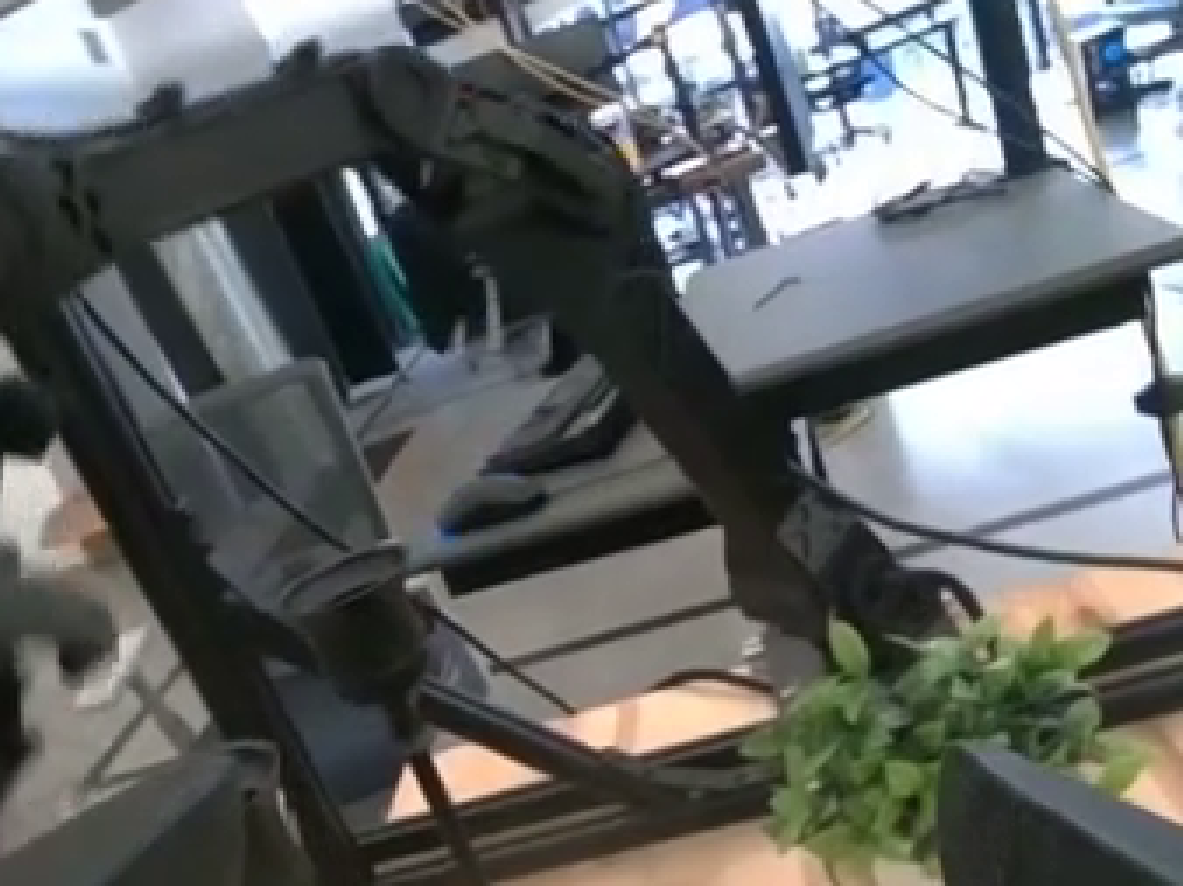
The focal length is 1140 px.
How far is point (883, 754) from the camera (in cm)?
47.8
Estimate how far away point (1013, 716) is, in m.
0.487
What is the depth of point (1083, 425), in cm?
294.0
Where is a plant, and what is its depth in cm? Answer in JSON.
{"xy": [988, 691], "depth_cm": 48.9}
